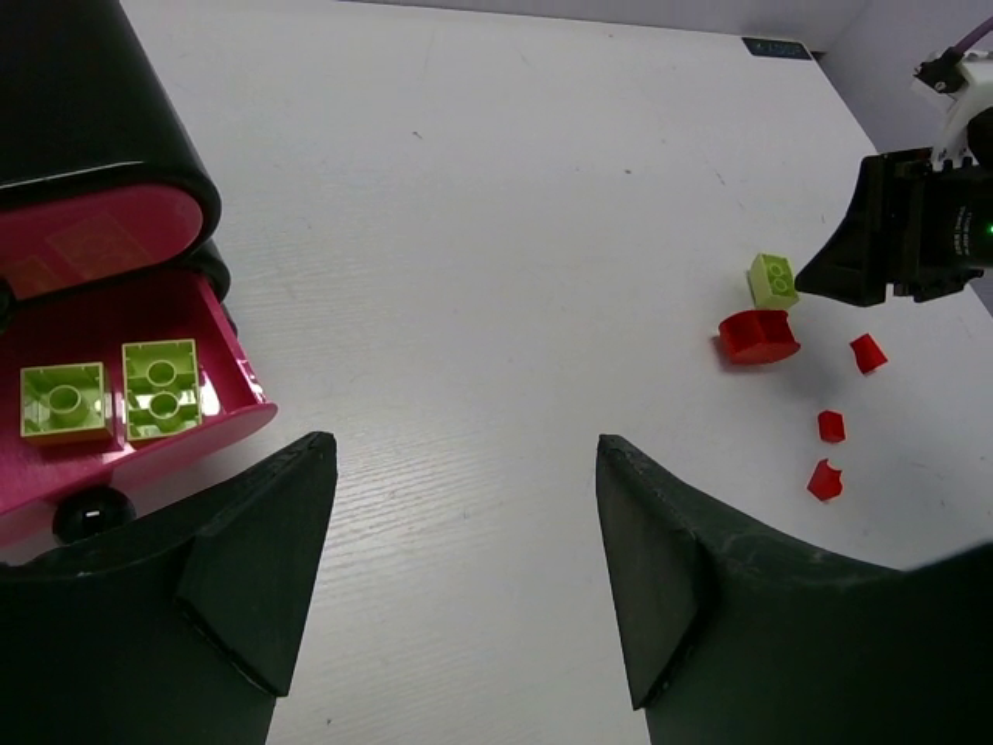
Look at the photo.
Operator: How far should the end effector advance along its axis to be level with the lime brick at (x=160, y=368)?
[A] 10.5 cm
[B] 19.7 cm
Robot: A
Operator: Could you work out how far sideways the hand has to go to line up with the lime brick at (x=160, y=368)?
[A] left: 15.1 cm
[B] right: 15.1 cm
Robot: A
